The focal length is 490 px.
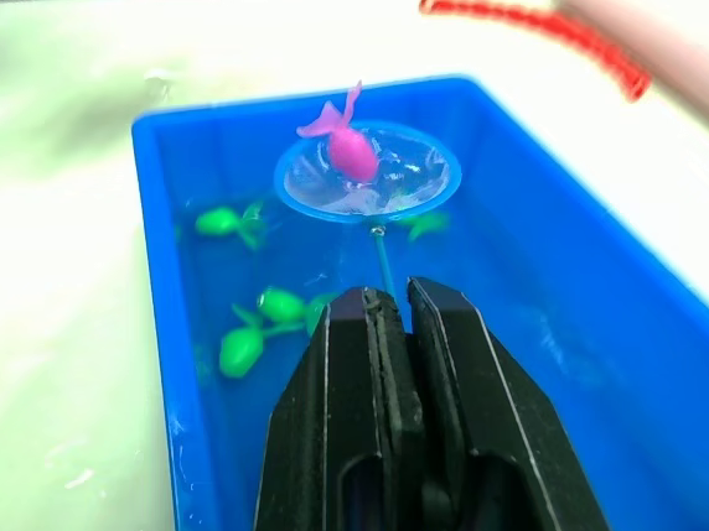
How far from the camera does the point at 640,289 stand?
0.665 ft

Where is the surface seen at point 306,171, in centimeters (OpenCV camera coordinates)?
(-2.0, -4.0, 20.5)

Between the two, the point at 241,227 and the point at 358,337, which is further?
the point at 241,227

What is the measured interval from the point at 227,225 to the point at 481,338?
221mm

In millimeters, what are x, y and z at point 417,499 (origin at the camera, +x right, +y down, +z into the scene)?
(8, 30, 61)

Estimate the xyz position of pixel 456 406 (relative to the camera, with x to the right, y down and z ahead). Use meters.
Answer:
(0.013, 0.018, 0.060)

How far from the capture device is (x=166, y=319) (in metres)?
0.172

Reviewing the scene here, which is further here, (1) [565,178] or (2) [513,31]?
(2) [513,31]

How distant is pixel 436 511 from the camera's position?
6.0cm

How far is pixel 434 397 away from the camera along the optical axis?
0.064 meters

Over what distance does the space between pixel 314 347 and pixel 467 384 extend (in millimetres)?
22

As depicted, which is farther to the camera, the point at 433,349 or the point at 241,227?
the point at 241,227

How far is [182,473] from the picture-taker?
131 mm

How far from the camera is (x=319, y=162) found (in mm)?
209

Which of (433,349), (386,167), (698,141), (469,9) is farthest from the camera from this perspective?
(469,9)

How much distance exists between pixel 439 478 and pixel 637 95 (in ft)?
1.696

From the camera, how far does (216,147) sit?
9.87 inches

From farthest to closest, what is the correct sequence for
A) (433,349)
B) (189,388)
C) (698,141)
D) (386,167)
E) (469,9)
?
(469,9) > (698,141) > (386,167) > (189,388) > (433,349)

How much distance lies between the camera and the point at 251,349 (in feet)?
0.723

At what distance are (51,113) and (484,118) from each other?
13.68 inches

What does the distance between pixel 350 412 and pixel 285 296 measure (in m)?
0.178

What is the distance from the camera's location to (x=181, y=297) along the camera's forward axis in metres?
0.180
